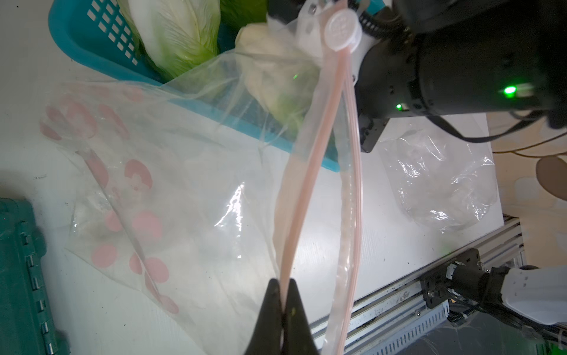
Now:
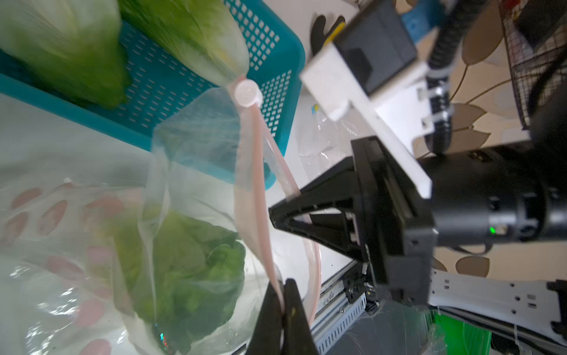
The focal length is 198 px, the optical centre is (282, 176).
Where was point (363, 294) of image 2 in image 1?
[446, 301]
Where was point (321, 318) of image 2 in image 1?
[391, 317]
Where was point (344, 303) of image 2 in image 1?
[421, 306]
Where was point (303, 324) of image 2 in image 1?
on the gripper
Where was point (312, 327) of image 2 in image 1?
[382, 322]
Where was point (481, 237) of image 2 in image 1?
moved
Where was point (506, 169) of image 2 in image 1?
moved
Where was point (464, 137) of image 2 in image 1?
out of view
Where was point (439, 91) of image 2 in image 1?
moved
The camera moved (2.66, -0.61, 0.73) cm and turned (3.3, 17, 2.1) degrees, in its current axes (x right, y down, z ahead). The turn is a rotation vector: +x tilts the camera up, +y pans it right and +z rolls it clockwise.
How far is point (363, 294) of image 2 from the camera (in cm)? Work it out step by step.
In image 1: (446, 301)
Lens distortion: small, but non-square pixels can throw off triangulation
Estimated depth ≈ 53.3 cm
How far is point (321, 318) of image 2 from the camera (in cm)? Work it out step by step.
In image 1: (391, 317)
Lens distortion: small, but non-square pixels can throw off triangulation
Estimated depth ≈ 44.1 cm
